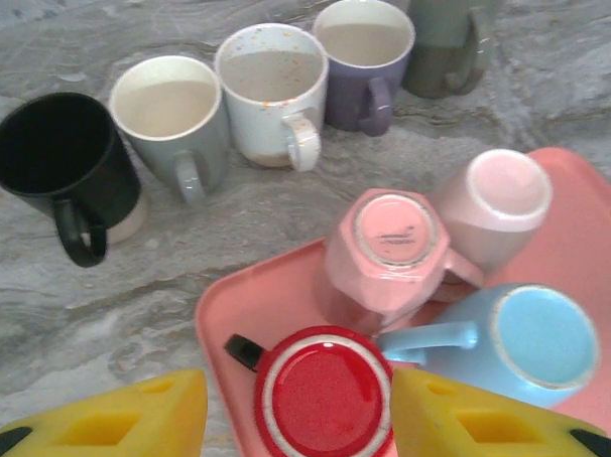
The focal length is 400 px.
Reading the picture downward from its upper edge, which comes last, the black mug at pixel 58,155 or the red mug at pixel 323,383?
Answer:
the red mug
Sorting by position in the frame with the highest in the image listed first, which of the handle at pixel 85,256 or the black mug at pixel 58,155 comes first?
Answer:
the black mug
After a quarter turn counterclockwise, is the red mug at pixel 323,383 above or below the handle?
Answer:
above
Taking x as the pixel column, increasing rightward, which object would argmin over x return: the red mug at pixel 323,383 or the handle?
Answer:
the handle
Suppose the black mug at pixel 58,155 is slid to the left in the camera's view while the gripper stays still. Relative to the gripper, is the black mug at pixel 58,155 moving away from it or toward it?
Answer:
away from it
If this photo were placed immediately to the left of another photo, would the black mug at pixel 58,155 be closer to the join than to this photo's outer edge?
Answer:
no
